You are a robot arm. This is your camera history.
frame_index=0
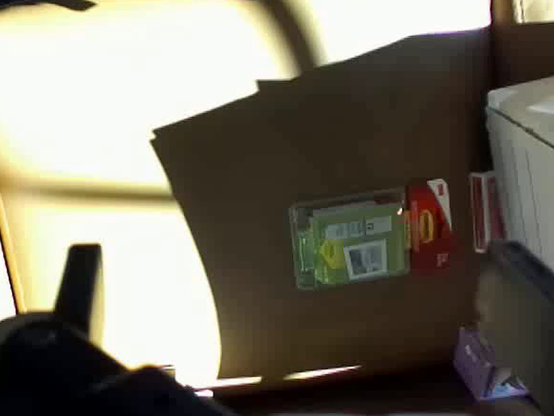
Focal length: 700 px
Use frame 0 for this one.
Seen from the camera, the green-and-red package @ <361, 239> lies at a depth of 76.6 centimeters.
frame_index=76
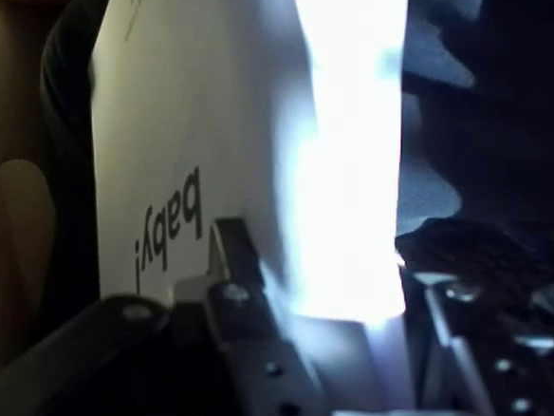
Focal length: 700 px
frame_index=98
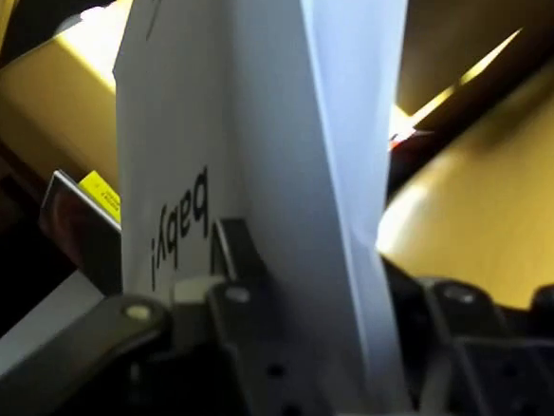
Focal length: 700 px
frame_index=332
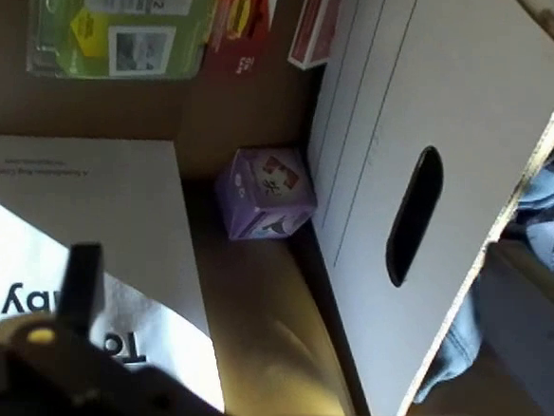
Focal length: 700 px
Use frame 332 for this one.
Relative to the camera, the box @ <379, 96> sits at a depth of 43.6 centimeters.
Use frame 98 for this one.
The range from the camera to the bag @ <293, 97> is 14.3 centimeters.
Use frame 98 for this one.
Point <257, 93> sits 15.0 centimeters from the camera.
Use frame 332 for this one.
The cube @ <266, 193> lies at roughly 56.2 centimeters from the camera.
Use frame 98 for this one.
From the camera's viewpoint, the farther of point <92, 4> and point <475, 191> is point <92, 4>.
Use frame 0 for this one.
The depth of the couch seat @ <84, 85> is 71.9 centimeters.
